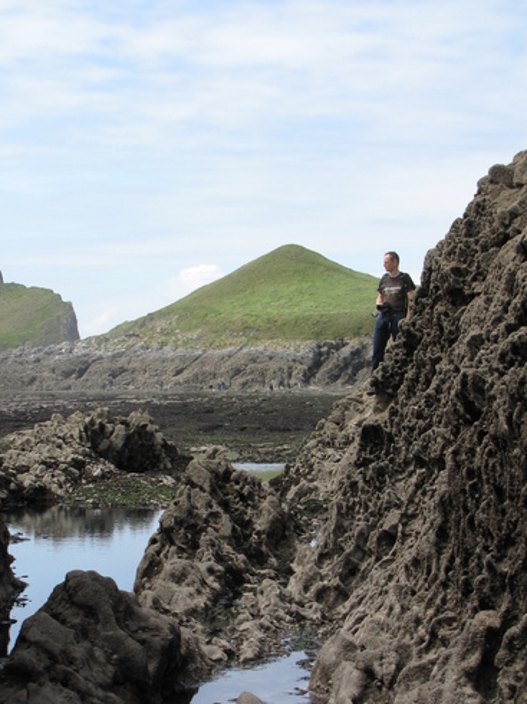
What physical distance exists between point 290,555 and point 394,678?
528 inches

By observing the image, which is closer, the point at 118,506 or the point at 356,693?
the point at 356,693

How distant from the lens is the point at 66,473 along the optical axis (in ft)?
136

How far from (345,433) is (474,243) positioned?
17141 mm

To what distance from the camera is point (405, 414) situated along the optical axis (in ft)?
62.0

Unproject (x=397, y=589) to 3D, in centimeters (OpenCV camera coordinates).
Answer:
(171, 305, 1473)

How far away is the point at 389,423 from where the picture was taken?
1988 centimetres

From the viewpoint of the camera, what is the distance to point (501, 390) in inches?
487

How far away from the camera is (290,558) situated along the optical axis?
26.2 meters

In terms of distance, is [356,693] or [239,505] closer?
[356,693]

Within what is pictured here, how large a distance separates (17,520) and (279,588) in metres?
15.7

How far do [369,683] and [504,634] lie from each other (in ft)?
10.4

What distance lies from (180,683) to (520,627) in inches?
291

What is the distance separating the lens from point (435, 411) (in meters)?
17.2

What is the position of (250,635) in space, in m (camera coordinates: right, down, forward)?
(-0.22, 4.79, 19.35)

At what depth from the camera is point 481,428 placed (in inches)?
513

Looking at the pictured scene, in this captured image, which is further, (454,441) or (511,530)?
(454,441)

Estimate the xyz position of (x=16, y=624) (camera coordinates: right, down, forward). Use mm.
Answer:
(-4635, 5105, 21476)

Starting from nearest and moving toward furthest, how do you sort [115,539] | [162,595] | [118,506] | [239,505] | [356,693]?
[356,693] → [162,595] → [239,505] → [115,539] → [118,506]

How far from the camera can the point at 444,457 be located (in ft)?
51.4

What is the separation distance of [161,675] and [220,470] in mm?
10617

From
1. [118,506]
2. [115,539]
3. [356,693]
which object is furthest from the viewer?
[118,506]

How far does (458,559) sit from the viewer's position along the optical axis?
500 inches
